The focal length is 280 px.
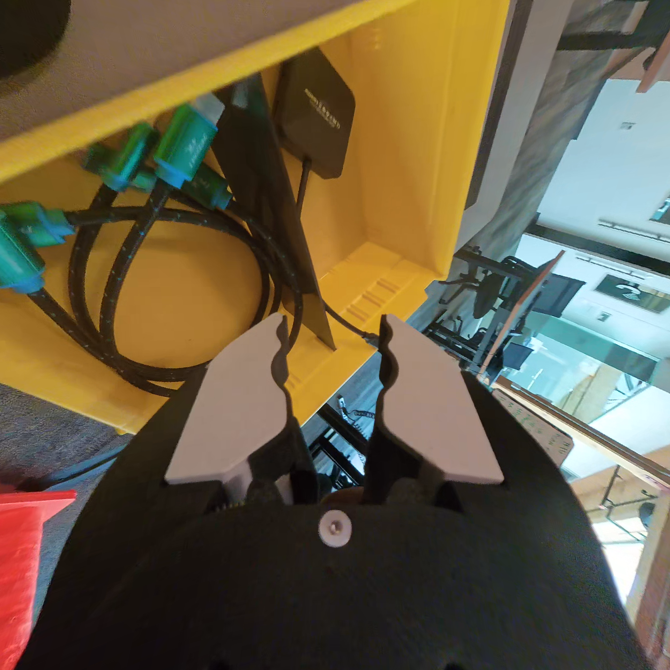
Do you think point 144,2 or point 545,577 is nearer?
point 545,577

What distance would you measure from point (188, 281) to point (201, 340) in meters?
0.057

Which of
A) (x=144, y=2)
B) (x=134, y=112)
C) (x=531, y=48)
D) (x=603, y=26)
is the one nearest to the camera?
(x=134, y=112)

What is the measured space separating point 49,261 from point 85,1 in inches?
4.51

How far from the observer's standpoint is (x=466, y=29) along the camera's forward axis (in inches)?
6.19

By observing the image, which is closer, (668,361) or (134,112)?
(134,112)

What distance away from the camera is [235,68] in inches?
3.06

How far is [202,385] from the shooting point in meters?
0.086

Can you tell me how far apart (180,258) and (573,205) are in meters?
5.207

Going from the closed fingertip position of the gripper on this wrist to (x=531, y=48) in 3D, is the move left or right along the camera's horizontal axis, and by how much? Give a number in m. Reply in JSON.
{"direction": "right", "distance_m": 0.271}

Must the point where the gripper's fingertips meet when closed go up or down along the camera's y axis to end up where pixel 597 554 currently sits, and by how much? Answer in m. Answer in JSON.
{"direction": "down", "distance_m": 0.048}

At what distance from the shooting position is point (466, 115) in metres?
0.188

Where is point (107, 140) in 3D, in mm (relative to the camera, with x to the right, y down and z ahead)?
(-106, -90, 131)

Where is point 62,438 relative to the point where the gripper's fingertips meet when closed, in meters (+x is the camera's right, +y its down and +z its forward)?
(-0.900, 0.350, 0.783)

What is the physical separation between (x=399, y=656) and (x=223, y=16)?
24.8 cm

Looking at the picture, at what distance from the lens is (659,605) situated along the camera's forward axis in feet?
8.646

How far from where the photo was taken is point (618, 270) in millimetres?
3741

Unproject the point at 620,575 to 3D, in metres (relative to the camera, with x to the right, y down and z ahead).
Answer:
(3.679, 3.104, 3.621)

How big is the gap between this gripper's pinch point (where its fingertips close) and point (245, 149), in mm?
99

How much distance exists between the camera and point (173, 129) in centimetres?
12.0

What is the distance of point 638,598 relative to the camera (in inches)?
105.55

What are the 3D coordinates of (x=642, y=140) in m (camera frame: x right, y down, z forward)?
(3.343, -2.118, 3.055)

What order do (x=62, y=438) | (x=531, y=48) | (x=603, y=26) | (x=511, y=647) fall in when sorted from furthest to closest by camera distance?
(x=603, y=26) > (x=62, y=438) > (x=531, y=48) > (x=511, y=647)

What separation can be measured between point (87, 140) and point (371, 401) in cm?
323.2

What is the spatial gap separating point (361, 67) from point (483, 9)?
0.087 meters

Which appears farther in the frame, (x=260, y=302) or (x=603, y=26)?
(x=603, y=26)

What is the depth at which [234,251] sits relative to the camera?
0.221m
